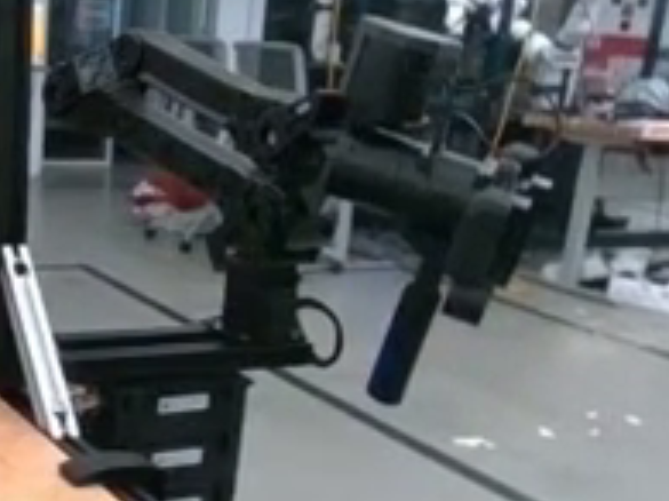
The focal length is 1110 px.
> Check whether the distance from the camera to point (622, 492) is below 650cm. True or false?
true
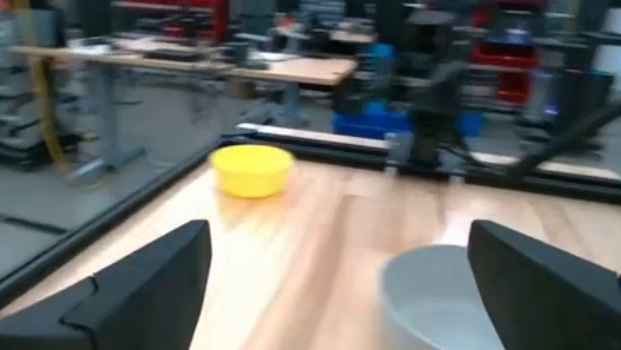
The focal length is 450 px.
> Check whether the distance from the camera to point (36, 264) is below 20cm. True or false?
false
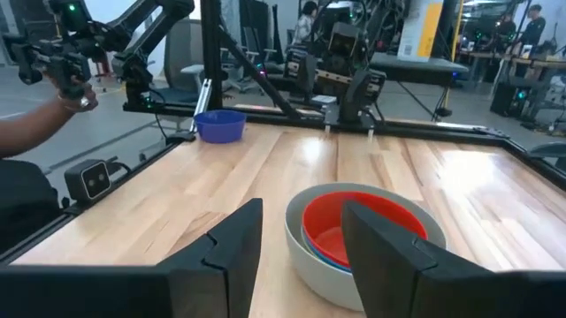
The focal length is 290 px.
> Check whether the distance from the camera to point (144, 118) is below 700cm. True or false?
true
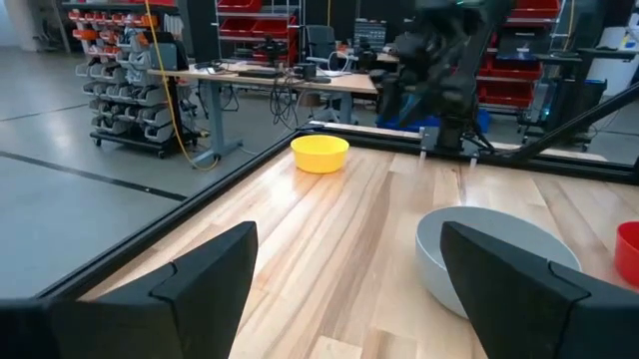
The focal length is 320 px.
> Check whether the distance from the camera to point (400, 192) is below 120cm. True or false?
true
